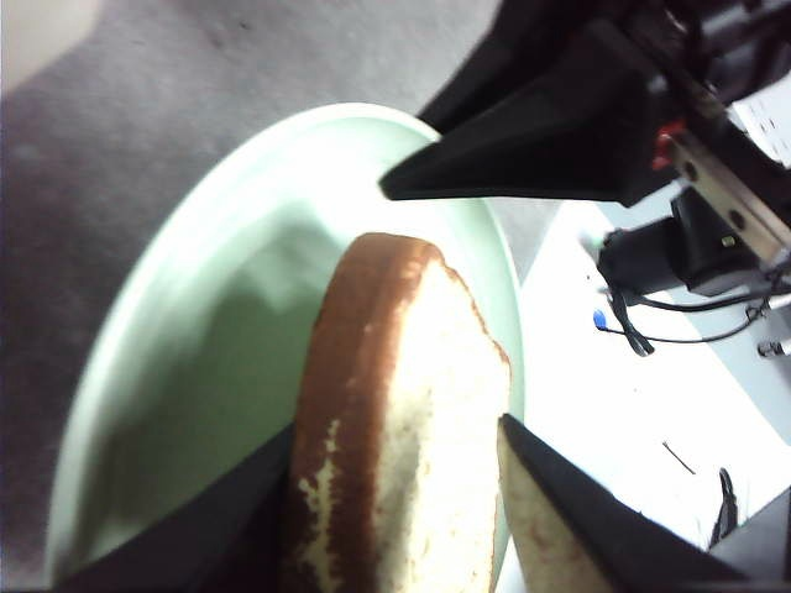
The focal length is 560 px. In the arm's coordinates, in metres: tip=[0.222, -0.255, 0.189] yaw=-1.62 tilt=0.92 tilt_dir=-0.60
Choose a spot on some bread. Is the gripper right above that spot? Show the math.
Bread: at (396, 433)
Where the gripper would land: (409, 431)
Offset right in the picture ~ -0.019 m
Offset up in the picture ~ -0.005 m
Picture right, in the arm's axes = (cos(yaw), sin(yaw)) = (cos(-1.62), sin(-1.62)) = (-0.049, -0.999)
Picture up, in the arm's axes = (-sin(yaw), cos(yaw)) = (0.999, -0.049)
Move = offset right * picture right + offset up * picture up = -0.019 * (-0.049, -0.999) + (-0.005) * (0.999, -0.049) = (-0.004, 0.019) m
Target = tip + move = (0.222, -0.255) + (-0.004, 0.019) = (0.218, -0.236) m
Length of the move = sqrt((-0.004)**2 + 0.019**2) = 0.019 m
Lined up (within 0.02 m)? 0.019 < 0.02, so yes
